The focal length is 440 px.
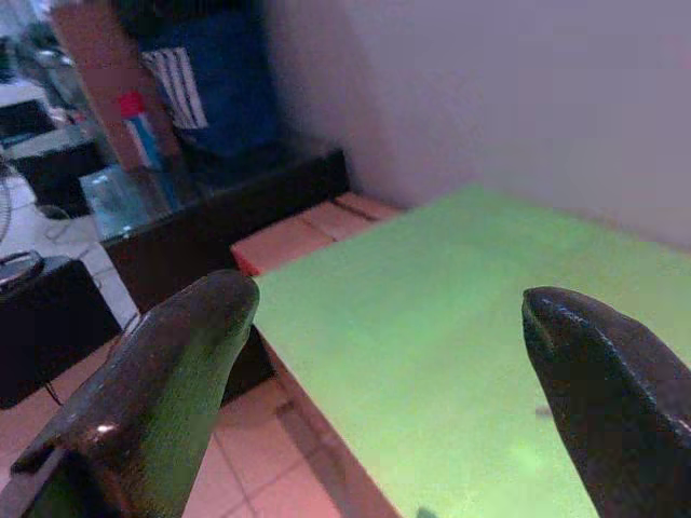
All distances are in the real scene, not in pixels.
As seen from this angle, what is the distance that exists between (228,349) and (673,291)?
0.516 metres

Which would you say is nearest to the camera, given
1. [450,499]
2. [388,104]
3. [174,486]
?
[174,486]

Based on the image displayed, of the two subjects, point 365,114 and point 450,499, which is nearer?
point 450,499

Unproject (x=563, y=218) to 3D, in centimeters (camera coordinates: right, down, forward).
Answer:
(29.2, -5.7, 59.6)

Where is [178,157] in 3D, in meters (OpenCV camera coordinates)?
(-0.400, -0.244, 1.037)

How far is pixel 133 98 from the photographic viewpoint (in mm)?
961

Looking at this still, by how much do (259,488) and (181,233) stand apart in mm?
525

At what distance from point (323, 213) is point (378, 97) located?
24.9 cm

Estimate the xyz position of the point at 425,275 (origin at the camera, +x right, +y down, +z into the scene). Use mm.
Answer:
(93, 18, 530)

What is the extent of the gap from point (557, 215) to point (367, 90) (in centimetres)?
41.1

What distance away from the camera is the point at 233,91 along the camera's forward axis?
95.8cm

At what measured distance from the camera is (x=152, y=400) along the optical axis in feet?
0.203

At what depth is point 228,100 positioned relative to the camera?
3.148 feet

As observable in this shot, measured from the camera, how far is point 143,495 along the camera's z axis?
6.4 centimetres

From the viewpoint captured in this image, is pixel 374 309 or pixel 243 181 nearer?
pixel 374 309

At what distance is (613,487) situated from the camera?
2.82 inches

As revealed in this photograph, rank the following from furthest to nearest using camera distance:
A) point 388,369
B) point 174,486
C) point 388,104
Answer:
1. point 388,104
2. point 388,369
3. point 174,486

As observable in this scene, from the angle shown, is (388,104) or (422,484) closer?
(422,484)

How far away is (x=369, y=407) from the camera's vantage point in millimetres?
386

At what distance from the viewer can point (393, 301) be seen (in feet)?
1.636

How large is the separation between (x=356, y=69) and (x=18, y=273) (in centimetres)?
99.8

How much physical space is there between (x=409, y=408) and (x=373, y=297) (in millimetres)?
156

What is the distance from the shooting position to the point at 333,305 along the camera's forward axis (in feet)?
1.654
